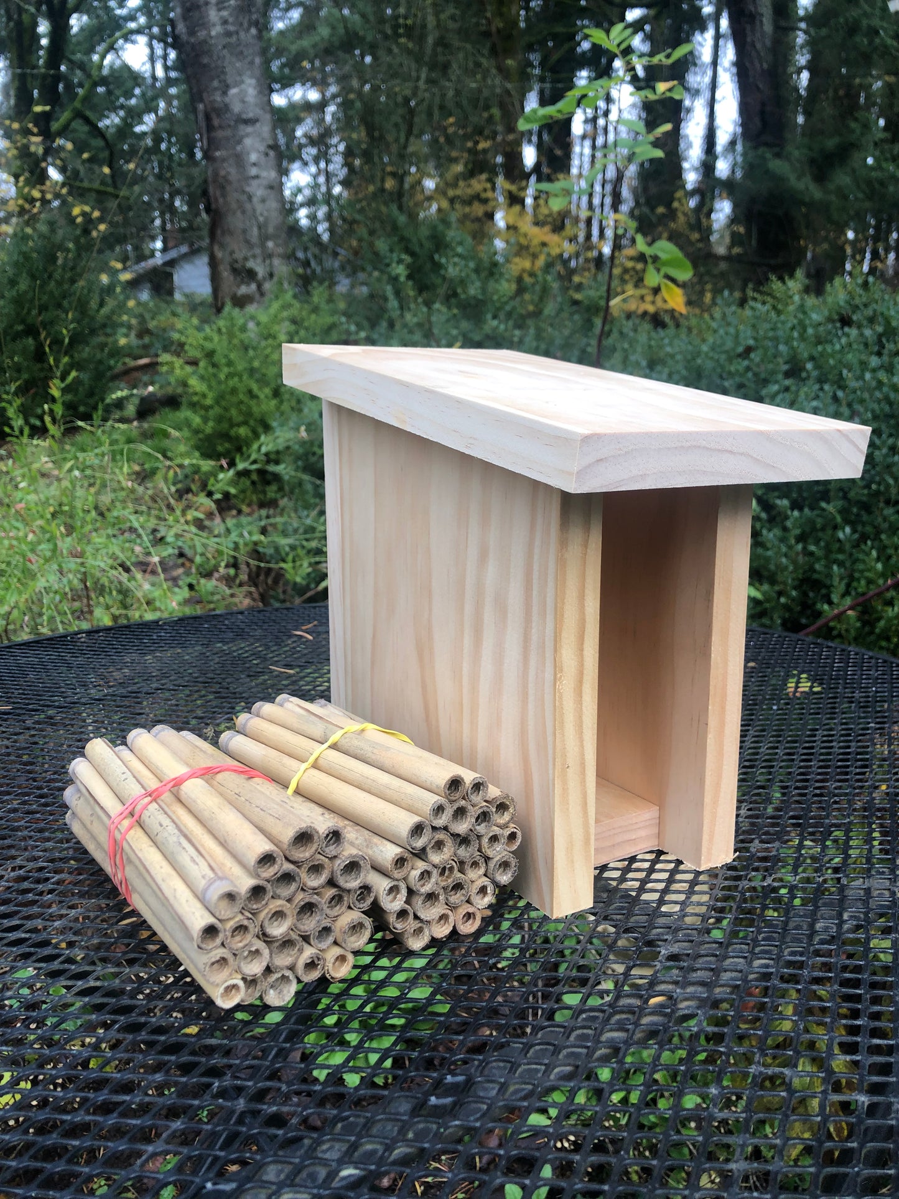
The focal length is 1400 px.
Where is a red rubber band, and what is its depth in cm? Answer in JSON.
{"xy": [145, 804], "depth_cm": 46.1}
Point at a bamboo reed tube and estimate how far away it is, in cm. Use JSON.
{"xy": [332, 793], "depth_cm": 46.8}
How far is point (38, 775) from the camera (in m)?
0.558
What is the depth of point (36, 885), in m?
0.466
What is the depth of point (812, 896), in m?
0.449
